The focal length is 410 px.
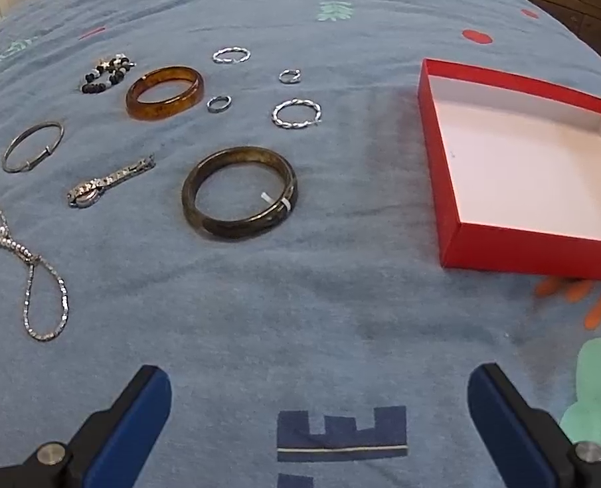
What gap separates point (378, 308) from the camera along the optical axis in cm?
21.2

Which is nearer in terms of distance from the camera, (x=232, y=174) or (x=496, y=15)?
(x=232, y=174)

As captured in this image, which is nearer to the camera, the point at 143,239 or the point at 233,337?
the point at 233,337

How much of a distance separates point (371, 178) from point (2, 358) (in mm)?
267

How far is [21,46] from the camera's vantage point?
51.1 centimetres

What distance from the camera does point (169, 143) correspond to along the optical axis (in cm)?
30.7

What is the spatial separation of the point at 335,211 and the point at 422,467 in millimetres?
155

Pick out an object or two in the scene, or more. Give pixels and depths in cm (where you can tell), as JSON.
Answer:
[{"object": "dark bangle", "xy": [238, 192]}, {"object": "silver watch", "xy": [105, 182], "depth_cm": 28.5}, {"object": "red box", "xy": [544, 173], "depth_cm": 28.5}, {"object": "pearl-and-crystal necklace", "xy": [19, 250]}, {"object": "amber bangle", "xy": [163, 92]}]

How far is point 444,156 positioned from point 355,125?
9.3 centimetres

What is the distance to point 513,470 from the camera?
2.93 inches

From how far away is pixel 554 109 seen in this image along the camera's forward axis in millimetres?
328

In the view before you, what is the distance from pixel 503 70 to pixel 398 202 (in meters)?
0.292

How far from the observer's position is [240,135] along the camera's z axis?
0.305 metres

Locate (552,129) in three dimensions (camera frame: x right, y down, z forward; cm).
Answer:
(23.9, -11.2, 32.6)

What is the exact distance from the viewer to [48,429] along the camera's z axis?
0.555 ft

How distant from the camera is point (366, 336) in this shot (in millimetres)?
203

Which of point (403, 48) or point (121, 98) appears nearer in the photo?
point (121, 98)

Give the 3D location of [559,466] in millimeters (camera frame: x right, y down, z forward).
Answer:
(51, 44, 60)
